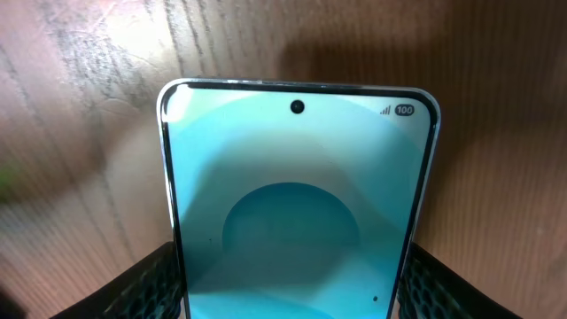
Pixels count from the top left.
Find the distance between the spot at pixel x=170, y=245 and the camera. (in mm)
roughly 91mm

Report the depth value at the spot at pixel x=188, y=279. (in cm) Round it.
roughly 10cm

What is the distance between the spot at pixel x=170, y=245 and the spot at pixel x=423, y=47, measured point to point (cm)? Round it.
roughly 13cm

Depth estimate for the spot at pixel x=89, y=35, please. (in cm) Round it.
roughly 12cm

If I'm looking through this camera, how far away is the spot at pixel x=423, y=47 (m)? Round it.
roughly 0.12m

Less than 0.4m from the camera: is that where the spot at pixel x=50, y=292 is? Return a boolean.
true

